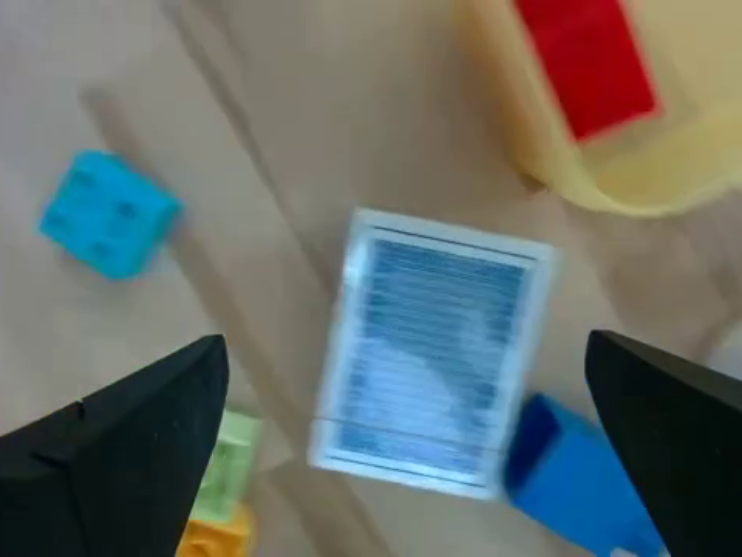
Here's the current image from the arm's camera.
The flat blue-striped white card at (x=430, y=355) less wide than 9 cm? Answer: yes
Report the point-to-point distance between the light-blue block at (x=107, y=215) and the blue block at (x=571, y=461). (Unit: cm) No need to be exact. Answer: ~17 cm
Work out how far the flat blue-striped white card at (x=430, y=355) is from the camera's viewpoint. (Unit: cm) No need to be exact. Answer: ~17 cm
